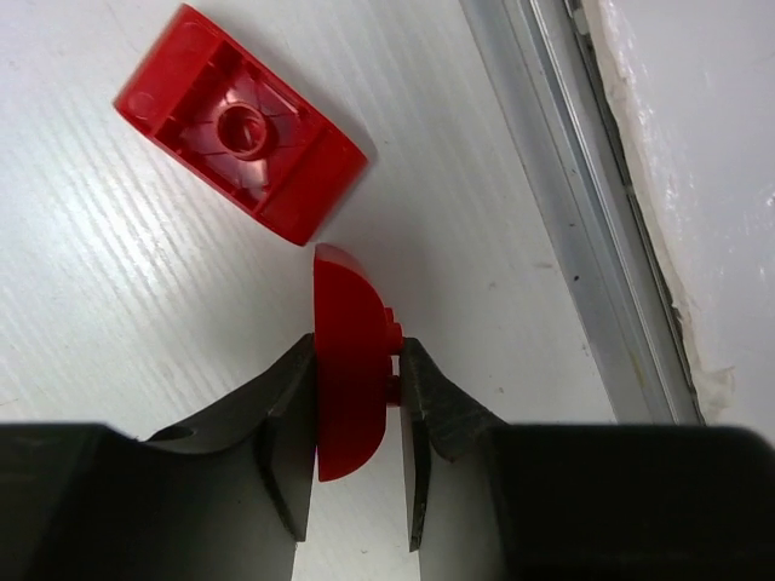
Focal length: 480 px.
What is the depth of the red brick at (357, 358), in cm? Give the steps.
Real span ≈ 5.6 cm
Edges: (357, 271), (357, 469)
Span in pixels = 469 − 271 = 198 px
Distance = focal length × real span ÷ span in pixels = 480 × 5.6 ÷ 198 = 13.6 cm
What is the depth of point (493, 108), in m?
0.145
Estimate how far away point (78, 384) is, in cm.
14.9
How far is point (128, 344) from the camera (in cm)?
14.8
